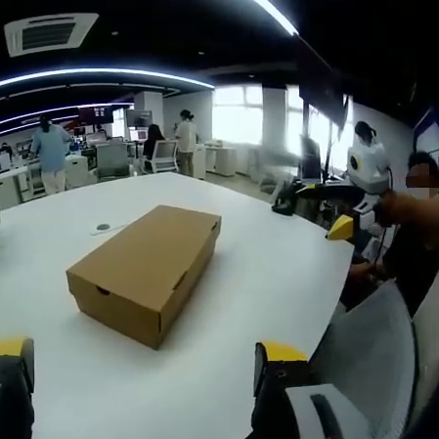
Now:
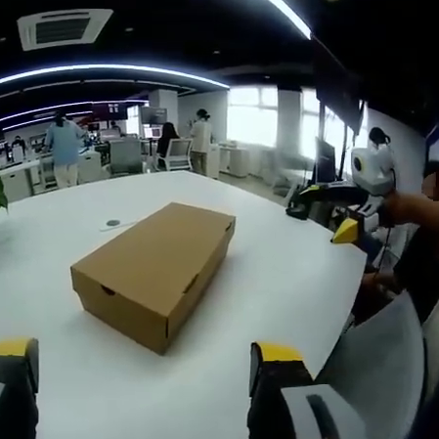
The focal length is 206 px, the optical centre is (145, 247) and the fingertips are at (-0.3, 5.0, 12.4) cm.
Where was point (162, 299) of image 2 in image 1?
[154, 296]
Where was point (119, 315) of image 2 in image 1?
[113, 313]
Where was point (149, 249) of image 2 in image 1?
[139, 251]
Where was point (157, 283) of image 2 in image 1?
[149, 281]
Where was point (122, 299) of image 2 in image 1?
[116, 298]
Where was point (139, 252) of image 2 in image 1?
[130, 254]
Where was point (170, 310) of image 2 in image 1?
[162, 306]
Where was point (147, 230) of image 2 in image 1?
[136, 232]
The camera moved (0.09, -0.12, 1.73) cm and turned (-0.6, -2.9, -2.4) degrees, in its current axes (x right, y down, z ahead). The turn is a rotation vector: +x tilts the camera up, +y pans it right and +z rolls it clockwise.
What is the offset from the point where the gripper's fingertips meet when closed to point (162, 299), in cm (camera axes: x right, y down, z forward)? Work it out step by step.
Match in image 1: (154, 296)
Lens distortion: small
With the camera's turn undone = (154, 296) rotated by (0.6, 2.9, 2.4) degrees = (162, 294)
Shift in y = 294 − 299 = -5 px, too small to triangulate
Estimated depth ≈ 21.9 cm
Right of the camera ≈ 1.9 cm
Down from the camera ≈ 5.7 cm
Offset = (right, down, depth) − fingertips = (1.9, 5.7, 21.9) − (-0.3, 5.0, 12.4) = (2.2, 0.7, 9.5) cm
Would the fingertips close on that exact spot? no
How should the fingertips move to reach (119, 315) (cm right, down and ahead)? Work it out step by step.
Match in image 1: (113, 313)
Lens distortion: small
With the camera's turn undone = (113, 313) rotated by (0.6, 2.9, 2.4) degrees = (121, 309)
Shift in y = 309 − 315 = -6 px, too small to triangulate
Estimated depth ≈ 25.4 cm
Right of the camera ≈ -3.3 cm
Down from the camera ≈ 8.7 cm
Offset = (right, down, depth) − fingertips = (-3.3, 8.7, 25.4) − (-0.3, 5.0, 12.4) = (-3.0, 3.7, 13.0) cm
Would the fingertips close on that exact spot? no
